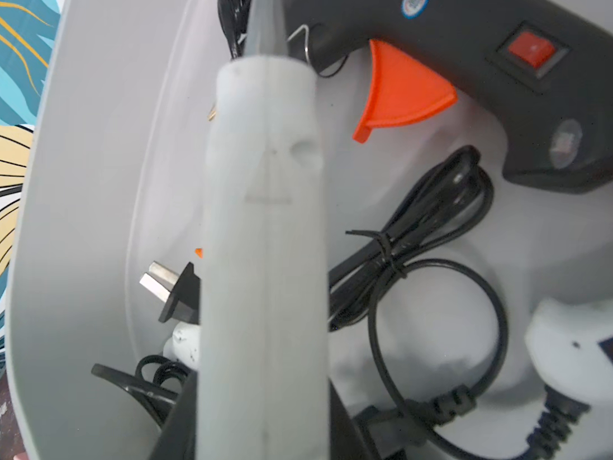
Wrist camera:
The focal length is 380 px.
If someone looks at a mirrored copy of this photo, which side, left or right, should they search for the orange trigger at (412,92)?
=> left
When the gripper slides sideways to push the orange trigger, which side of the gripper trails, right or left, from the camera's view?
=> left
